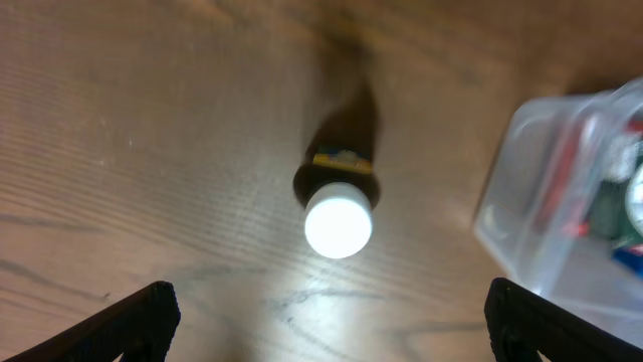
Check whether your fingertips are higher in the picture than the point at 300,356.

Yes.

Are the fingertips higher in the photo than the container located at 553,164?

No.

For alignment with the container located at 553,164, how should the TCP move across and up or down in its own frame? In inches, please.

It's 6.9 inches to the right and 0.9 inches down.

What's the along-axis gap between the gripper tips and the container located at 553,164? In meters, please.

0.156 meters ahead.

